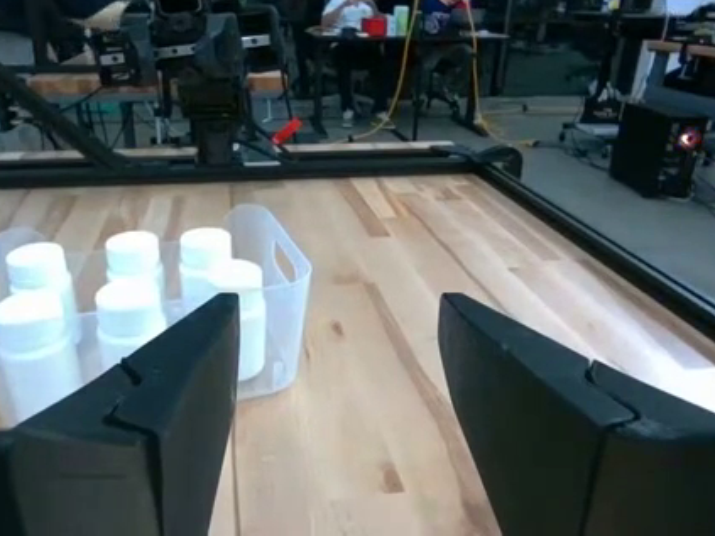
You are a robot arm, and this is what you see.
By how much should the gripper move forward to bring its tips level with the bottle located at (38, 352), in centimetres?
14.6cm more.

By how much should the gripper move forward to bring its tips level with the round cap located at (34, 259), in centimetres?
17.3cm more.

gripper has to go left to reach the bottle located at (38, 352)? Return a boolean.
True

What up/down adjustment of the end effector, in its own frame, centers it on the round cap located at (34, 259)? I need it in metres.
The gripper should go 0.061m down.

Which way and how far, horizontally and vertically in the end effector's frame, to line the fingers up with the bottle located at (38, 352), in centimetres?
It's 14.5cm to the left and 10.2cm down in the gripper's frame.

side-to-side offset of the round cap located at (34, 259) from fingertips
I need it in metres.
It comes to 0.152m to the left.

